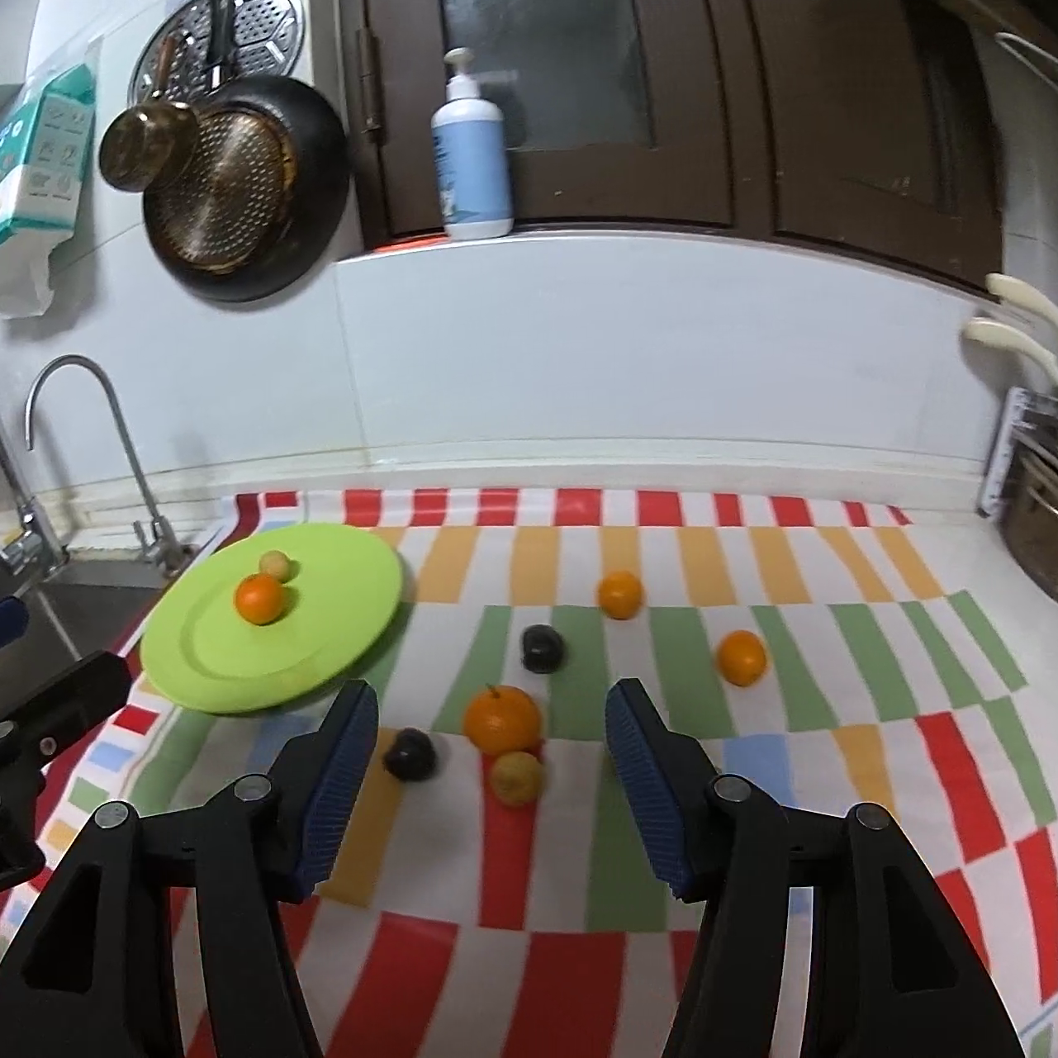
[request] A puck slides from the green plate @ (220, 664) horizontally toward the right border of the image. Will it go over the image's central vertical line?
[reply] yes
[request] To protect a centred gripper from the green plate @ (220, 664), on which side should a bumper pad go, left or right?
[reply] left
